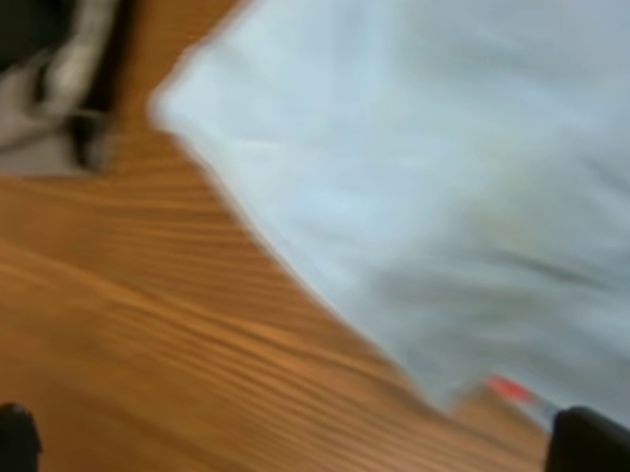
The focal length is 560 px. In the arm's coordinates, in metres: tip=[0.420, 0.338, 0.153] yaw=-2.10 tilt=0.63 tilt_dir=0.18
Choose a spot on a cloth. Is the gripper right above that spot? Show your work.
Cloth: pixel (508, 119)
Spot straight below the gripper: (453, 326)
Offset right in the picture ≈ 0.023 m
Offset up in the picture ≈ 0.087 m
Picture right, in the arm's axes = (cos(yaw), sin(yaw)) = (cos(-2.10), sin(-2.10)) = (-0.505, -0.863)
Picture up, in the arm's axes = (-sin(yaw), cos(yaw)) = (0.863, -0.505)
Move = offset right × picture right + offset up × picture up = 0.023 × (-0.505, -0.863) + 0.087 × (0.863, -0.505) = (0.063, -0.064) m
Goal = tip + move = (0.420, 0.338) + (0.063, -0.064) = (0.483, 0.274) m
Distance to move = √(0.063² + (-0.064)²) = 0.090 m
Lined up (within 0.02 m)? 0.090 ≥ 0.02, so no
